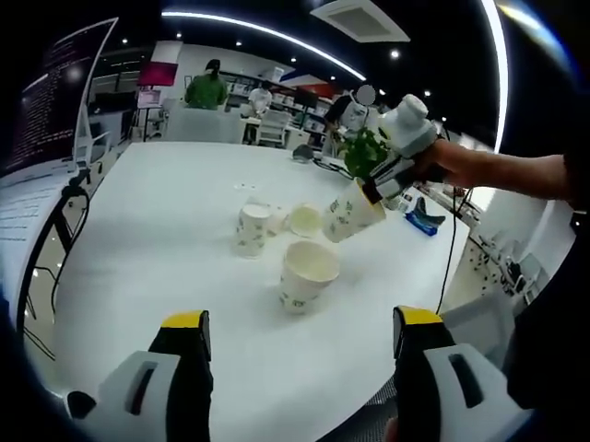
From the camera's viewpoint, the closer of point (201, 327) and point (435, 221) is point (201, 327).
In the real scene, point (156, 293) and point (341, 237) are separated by 0.305 m, point to point.
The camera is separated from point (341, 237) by 0.303 m.
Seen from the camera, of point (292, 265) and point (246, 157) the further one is point (246, 157).
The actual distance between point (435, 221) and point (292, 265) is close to 0.764 m.
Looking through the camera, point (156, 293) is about 0.218 m away.
